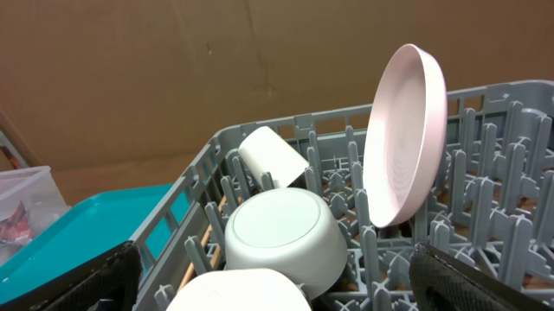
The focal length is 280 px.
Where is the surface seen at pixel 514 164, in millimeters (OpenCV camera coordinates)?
(240, 10, 278)

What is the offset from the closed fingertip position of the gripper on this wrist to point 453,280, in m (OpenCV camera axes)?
(0.047, -0.002, -0.022)

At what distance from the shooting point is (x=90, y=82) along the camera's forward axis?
67.1cm

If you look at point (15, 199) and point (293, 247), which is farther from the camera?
point (15, 199)

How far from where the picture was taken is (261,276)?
188 millimetres

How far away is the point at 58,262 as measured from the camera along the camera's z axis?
1.377 ft

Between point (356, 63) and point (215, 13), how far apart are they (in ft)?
0.95

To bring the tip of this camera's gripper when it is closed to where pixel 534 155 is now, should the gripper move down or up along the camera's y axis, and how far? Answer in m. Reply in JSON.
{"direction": "up", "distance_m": 0.034}

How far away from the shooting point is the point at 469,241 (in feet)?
0.91

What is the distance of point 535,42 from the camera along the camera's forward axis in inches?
18.79

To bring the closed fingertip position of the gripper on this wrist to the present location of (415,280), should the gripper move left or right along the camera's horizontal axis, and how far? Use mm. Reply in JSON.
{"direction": "right", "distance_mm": 46}

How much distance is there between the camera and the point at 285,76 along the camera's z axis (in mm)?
576

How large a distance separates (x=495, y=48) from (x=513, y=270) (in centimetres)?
44.0

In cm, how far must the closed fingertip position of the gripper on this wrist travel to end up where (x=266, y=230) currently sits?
14.5

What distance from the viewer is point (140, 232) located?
0.879 feet

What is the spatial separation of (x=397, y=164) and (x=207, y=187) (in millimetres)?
257

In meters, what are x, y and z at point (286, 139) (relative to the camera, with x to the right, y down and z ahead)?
(0.020, -0.025, 0.479)

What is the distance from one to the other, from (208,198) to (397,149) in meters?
0.26

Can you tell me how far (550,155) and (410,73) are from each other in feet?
0.79

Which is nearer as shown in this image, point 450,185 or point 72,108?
point 450,185

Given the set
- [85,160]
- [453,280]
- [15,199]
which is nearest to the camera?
[453,280]

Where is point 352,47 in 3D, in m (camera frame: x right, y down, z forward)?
(0.148, -0.202, 0.529)

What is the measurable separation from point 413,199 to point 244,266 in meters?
0.14

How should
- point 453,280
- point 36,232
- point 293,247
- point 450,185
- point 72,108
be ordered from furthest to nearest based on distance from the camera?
point 72,108 → point 36,232 → point 450,185 → point 293,247 → point 453,280

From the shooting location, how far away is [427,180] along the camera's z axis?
0.674ft

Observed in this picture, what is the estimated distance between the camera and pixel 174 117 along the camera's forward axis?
26.40 inches

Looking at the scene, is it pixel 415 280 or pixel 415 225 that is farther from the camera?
pixel 415 225
